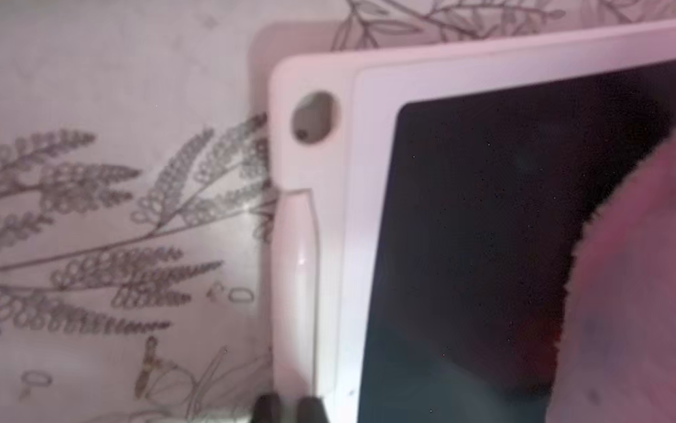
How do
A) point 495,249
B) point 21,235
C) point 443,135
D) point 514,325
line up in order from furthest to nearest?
1. point 514,325
2. point 495,249
3. point 443,135
4. point 21,235

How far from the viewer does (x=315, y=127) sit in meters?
0.070

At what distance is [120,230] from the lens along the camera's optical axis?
0.220 feet

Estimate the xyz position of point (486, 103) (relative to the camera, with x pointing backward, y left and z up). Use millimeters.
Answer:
(-81, -26, 18)

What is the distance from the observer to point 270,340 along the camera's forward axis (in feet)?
0.311

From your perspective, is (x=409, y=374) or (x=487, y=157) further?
(x=409, y=374)

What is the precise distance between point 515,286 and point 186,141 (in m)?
0.087

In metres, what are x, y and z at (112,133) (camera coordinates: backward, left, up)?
(-0.059, 0.031, 0.010)

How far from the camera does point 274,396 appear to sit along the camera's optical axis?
9.4 centimetres

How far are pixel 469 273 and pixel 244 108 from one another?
0.063 m

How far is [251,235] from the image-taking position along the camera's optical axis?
0.259 ft

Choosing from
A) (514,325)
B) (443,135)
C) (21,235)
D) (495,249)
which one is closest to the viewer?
(21,235)

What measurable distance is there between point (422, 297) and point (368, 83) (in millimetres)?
49

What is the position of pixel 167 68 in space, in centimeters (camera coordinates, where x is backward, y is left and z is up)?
(-5.8, 2.3, 1.8)

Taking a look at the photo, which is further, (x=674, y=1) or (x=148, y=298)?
(x=674, y=1)

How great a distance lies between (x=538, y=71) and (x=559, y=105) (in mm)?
11

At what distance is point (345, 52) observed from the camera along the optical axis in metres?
0.066

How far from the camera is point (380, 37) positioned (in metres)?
0.070

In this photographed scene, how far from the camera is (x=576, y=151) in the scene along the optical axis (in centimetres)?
10.2

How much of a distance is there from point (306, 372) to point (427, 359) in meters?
0.034

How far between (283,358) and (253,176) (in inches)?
1.42

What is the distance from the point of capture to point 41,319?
6.8 cm
